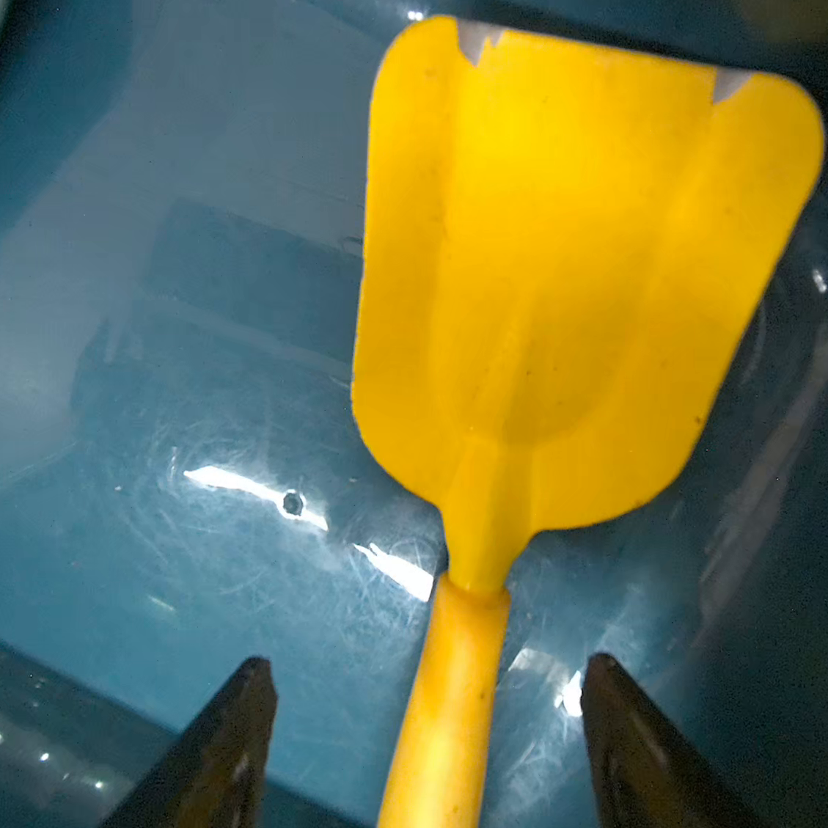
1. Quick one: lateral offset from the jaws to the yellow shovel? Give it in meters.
The side-to-side move that centers the gripper on the yellow shovel is 0.025 meters to the right.
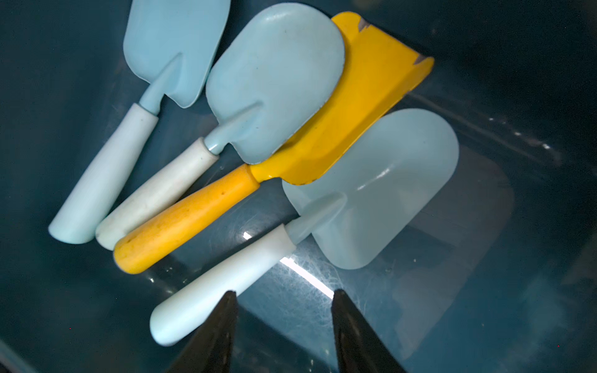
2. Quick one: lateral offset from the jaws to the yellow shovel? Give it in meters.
The side-to-side move that centers the gripper on the yellow shovel is 0.052 meters to the right.
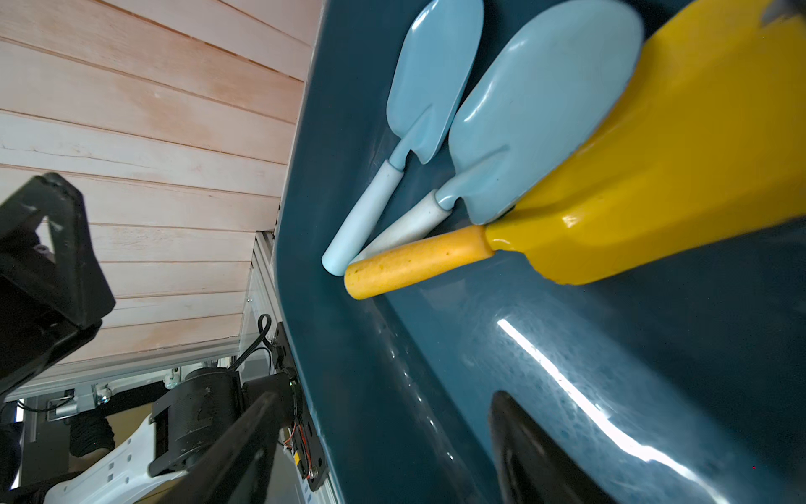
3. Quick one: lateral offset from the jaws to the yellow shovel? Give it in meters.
The side-to-side move that centers the gripper on the yellow shovel is 0.089 meters to the right.
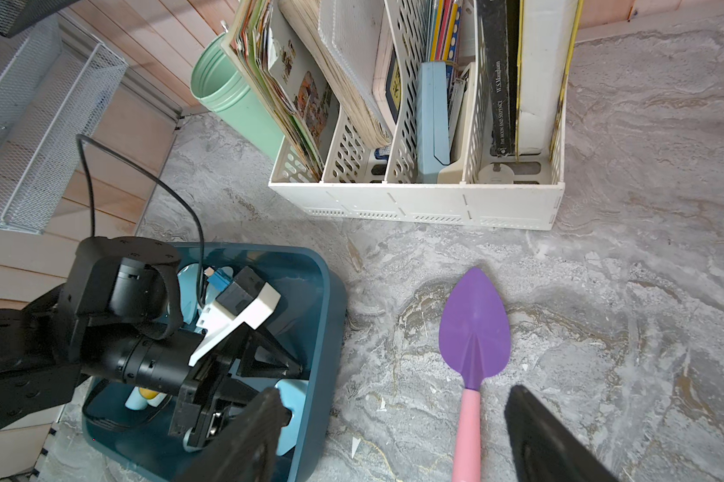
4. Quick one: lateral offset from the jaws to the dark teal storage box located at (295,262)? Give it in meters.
The side-to-side move that centers the gripper on the dark teal storage box is 0.134 meters to the left.
